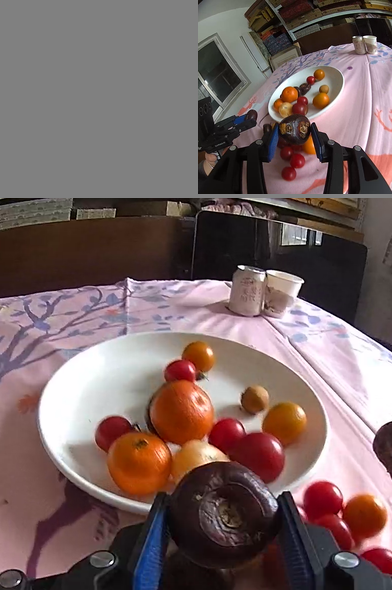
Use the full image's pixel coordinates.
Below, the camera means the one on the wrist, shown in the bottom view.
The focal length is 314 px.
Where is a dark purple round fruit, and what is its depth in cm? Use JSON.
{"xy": [222, 514], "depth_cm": 10.6}
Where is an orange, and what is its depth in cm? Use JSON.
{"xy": [365, 517], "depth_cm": 19.8}
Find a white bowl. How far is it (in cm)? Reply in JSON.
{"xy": [65, 445], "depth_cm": 22.4}
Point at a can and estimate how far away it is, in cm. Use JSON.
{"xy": [251, 297], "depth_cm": 55.1}
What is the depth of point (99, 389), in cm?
29.6
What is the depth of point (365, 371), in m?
0.445
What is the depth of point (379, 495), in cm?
25.1
